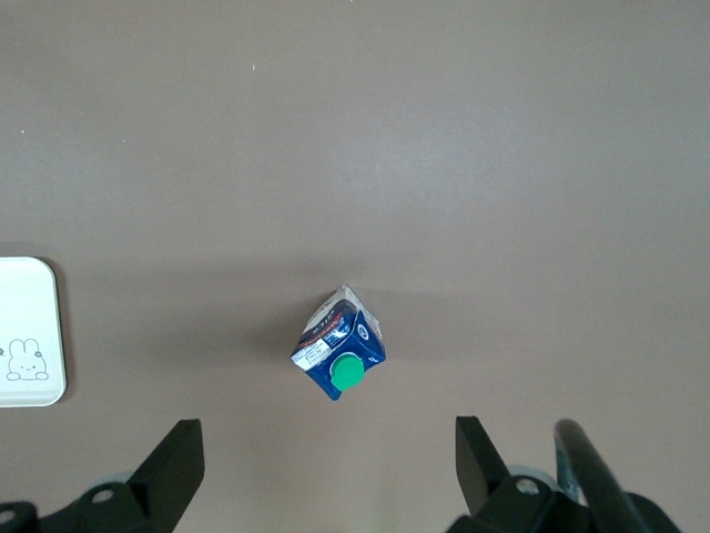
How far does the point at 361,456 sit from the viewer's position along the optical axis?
2.162 ft

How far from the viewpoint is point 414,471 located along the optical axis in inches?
26.15

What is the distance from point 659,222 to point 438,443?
45.9 centimetres

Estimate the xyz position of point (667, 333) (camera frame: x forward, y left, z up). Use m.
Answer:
(0.637, -0.464, -0.098)

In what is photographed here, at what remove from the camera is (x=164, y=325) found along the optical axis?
62.4cm

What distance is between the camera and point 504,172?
599mm

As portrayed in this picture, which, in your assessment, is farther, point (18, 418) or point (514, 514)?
point (18, 418)

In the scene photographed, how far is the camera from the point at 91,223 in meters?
0.600

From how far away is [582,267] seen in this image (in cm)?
62.1

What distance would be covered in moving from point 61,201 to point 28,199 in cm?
4.6

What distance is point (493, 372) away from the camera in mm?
642

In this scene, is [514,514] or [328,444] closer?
[514,514]

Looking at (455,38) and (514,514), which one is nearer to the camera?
(514,514)

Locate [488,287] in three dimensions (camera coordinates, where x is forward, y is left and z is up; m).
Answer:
(0.623, -0.190, -0.027)

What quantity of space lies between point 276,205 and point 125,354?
0.315 metres

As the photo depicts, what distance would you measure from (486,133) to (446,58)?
0.115 meters

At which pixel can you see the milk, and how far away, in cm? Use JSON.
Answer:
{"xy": [338, 348], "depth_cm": 42.7}

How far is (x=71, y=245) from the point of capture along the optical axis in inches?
23.79
